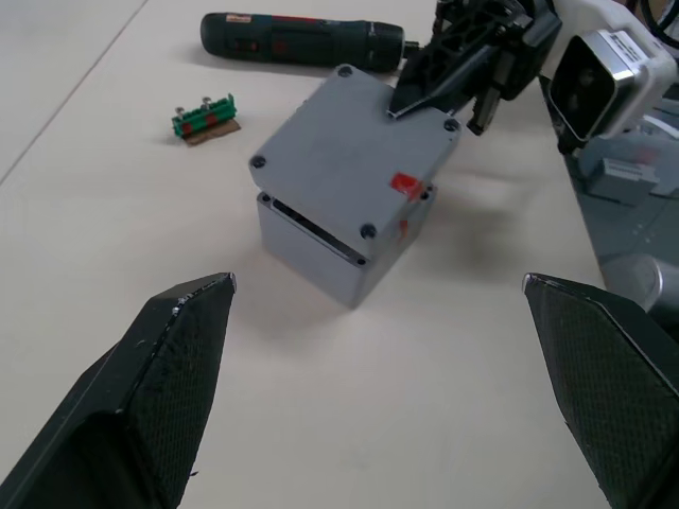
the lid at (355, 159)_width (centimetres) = 7.3
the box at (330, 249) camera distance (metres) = 0.198
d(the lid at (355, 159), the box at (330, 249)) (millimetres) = 43
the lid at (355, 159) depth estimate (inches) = 7.5
